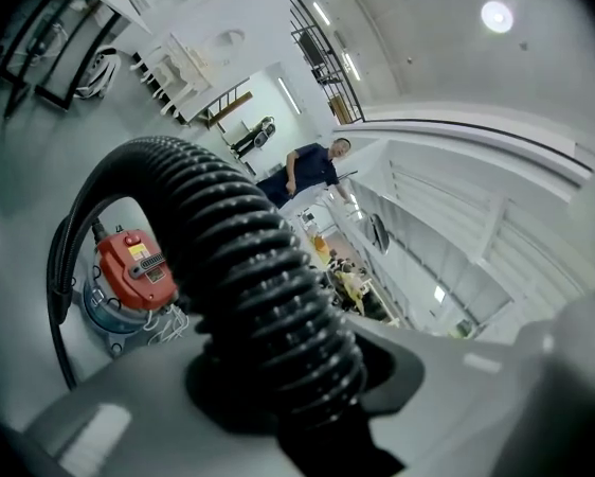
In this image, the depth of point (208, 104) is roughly 1.9 m.
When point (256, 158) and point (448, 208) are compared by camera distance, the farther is point (256, 158).
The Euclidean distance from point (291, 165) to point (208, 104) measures 2.0 m.
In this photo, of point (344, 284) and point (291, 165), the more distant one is point (291, 165).
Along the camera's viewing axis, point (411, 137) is 1.5 m out.
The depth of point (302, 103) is 3.9 m.
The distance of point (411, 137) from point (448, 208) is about 1.1 m.
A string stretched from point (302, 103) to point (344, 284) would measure 5.3 m.
